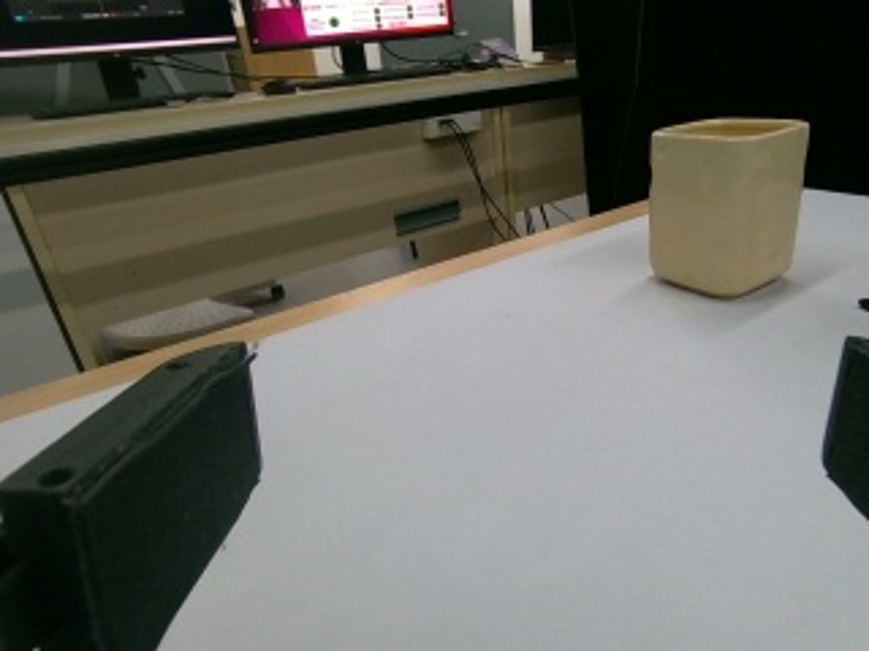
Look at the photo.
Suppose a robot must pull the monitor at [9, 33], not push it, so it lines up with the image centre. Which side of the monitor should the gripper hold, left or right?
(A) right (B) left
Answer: (A)
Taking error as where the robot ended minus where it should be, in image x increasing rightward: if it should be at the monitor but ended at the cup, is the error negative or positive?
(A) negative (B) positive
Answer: (B)
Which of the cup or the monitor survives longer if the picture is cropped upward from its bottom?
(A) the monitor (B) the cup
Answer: (A)
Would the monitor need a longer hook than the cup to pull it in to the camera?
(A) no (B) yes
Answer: (B)
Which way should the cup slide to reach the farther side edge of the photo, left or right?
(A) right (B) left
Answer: (B)
